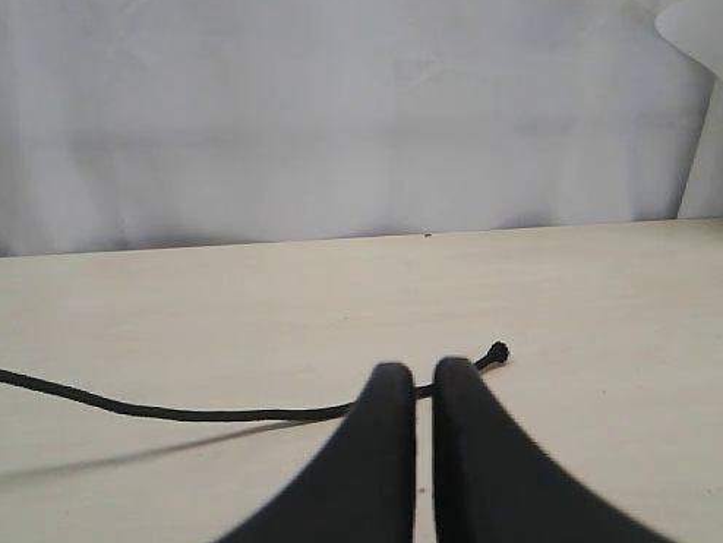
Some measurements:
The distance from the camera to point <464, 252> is 71.6 cm.
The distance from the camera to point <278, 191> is 72.6 cm.
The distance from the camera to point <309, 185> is 72.6 cm.
